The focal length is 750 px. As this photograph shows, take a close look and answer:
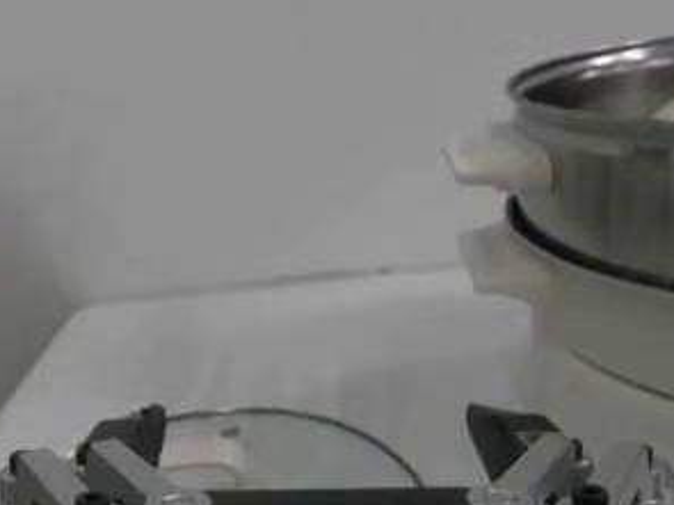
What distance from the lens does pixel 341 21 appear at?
679 millimetres

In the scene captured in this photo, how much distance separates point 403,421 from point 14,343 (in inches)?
18.66

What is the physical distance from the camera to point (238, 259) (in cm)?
75.8

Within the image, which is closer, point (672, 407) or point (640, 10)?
point (672, 407)

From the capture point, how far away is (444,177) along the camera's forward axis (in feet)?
2.404

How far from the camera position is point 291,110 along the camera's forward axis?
2.319 ft

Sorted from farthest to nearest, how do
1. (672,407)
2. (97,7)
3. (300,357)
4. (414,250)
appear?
(414,250) → (97,7) → (300,357) → (672,407)

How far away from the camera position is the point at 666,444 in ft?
1.171

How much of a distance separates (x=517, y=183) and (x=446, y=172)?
36.0cm

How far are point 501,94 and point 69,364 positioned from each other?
46.1 centimetres

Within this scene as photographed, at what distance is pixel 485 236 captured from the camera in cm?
44.3

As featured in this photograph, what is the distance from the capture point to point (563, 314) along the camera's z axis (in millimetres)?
386

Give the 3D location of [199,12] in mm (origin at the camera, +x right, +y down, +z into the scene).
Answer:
(-126, -218, 674)

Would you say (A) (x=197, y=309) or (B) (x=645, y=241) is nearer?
(B) (x=645, y=241)

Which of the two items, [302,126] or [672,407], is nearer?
[672,407]

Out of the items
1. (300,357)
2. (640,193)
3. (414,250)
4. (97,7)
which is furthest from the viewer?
(414,250)

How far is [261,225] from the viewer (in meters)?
0.746

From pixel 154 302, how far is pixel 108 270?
0.059m

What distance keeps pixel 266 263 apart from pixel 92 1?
0.983 ft

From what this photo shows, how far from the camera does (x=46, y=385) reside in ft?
2.015

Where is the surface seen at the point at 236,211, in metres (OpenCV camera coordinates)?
(-0.101, -0.041, 0.741)

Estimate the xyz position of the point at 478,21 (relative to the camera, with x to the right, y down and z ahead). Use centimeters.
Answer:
(12.6, -20.7, 68.2)

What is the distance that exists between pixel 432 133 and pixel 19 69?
39.7 cm
